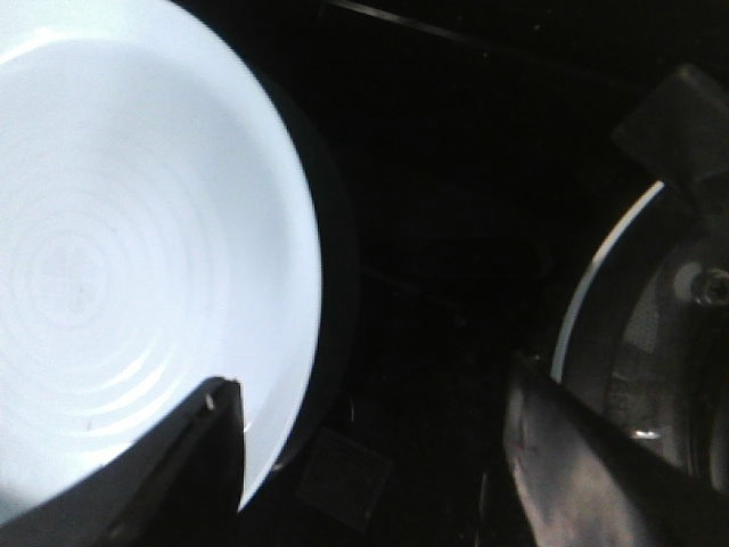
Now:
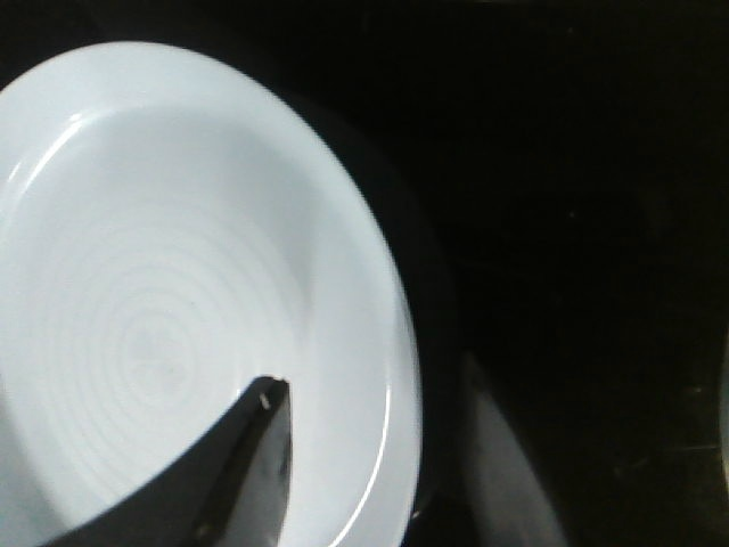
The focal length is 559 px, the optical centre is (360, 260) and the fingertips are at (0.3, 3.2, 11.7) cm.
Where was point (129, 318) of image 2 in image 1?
[42, 235]
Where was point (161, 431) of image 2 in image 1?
[56, 347]
